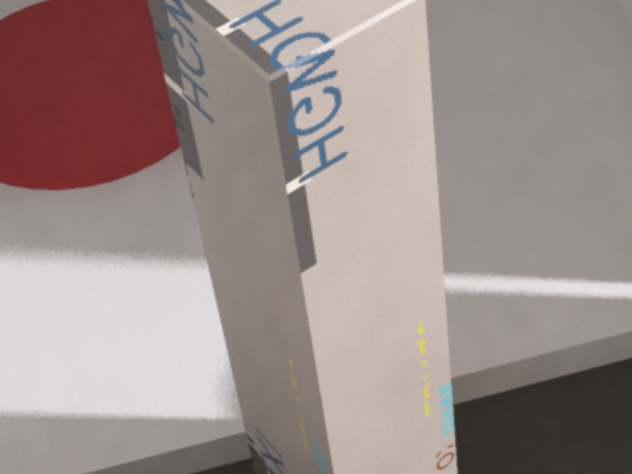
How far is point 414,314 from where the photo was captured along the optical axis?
1.255 ft

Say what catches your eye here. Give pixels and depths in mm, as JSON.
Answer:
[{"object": "box", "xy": [316, 206], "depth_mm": 336}, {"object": "coaster", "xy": [61, 95], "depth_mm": 594}]

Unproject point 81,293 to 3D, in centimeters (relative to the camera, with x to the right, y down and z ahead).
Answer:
(-7.7, 1.9, 53.2)

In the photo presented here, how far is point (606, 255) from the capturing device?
0.520 meters

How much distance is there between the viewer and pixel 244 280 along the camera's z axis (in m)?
0.381

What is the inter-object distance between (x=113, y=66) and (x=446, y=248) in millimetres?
154

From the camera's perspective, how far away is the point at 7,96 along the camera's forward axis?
59.7 centimetres

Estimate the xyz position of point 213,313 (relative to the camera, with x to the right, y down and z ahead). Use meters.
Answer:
(-0.033, 0.024, 0.521)

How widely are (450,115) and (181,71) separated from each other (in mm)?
241

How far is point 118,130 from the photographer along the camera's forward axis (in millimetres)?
578

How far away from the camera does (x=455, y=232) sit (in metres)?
0.534

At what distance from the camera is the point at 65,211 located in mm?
559

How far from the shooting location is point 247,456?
49.7 centimetres
